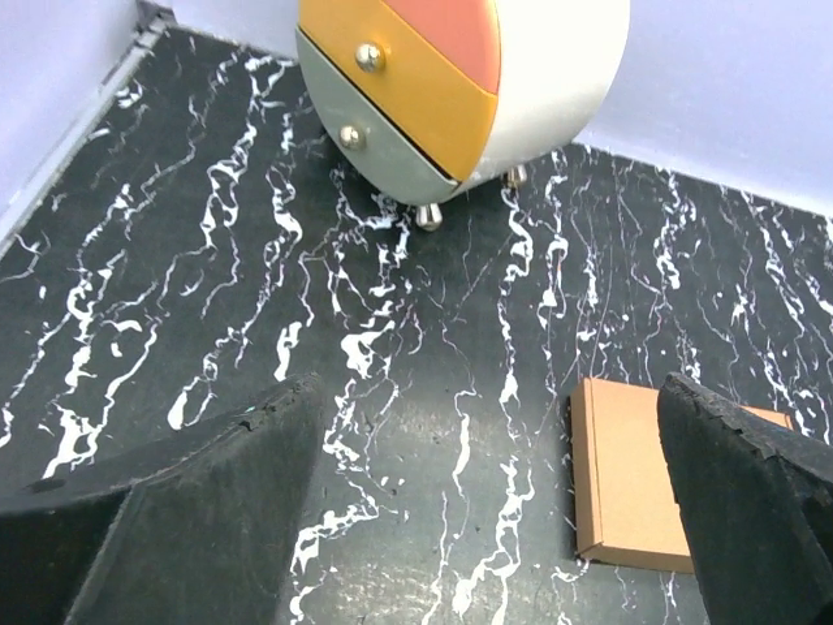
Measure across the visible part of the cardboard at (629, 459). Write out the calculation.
Actual size ≈ 13.6 cm
Endpoints: (626, 385), (635, 567)
Size in the image = sqrt((635 - 626)^2 + (567 - 385)^2) = 182 px
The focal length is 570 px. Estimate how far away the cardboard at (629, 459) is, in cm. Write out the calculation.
Distance = focal length * actual size / size in the image = 570 * 13.6 / 182 = 42.6 cm
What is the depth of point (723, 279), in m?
0.631
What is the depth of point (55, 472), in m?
0.335
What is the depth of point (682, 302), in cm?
59.0
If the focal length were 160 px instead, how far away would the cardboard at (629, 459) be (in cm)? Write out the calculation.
Distance = focal length * actual size / size in the image = 160 * 13.6 / 182 = 12.0 cm
